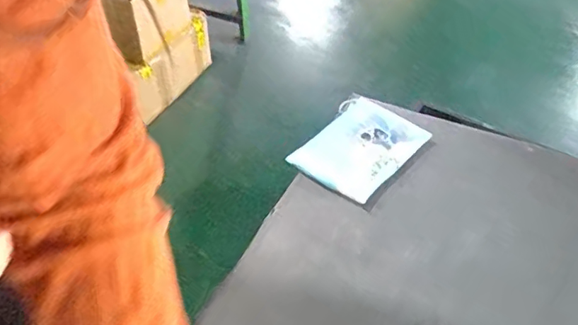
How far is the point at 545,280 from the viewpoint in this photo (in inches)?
21.55

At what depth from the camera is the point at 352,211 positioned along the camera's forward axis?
0.626 m

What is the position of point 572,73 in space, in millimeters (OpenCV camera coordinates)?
(1137, -353, 2034)

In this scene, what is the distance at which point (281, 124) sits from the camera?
200.3cm

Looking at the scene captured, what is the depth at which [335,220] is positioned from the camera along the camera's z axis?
2.020 ft

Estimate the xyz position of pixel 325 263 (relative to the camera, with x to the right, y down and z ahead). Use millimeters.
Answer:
(42, 112, 572)

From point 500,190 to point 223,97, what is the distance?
1.556 meters

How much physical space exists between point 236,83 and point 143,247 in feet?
6.279

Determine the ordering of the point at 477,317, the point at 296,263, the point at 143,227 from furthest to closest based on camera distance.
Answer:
the point at 296,263
the point at 477,317
the point at 143,227

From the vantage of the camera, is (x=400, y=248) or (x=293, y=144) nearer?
(x=400, y=248)

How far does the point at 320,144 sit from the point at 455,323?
283 mm

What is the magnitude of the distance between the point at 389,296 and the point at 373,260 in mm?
49

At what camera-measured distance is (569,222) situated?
603 mm

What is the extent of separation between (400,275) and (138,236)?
36.0 cm

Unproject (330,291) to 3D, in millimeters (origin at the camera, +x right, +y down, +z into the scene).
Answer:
(45, 137, 548)

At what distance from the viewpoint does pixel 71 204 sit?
0.873 feet

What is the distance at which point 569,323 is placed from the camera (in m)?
0.516

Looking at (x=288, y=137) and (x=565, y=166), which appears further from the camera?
(x=288, y=137)

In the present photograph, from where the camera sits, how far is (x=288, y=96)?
6.840 ft

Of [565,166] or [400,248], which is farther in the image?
[565,166]

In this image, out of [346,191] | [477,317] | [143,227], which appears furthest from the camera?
[346,191]

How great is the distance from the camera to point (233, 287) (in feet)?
1.800

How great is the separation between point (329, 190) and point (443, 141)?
0.194m
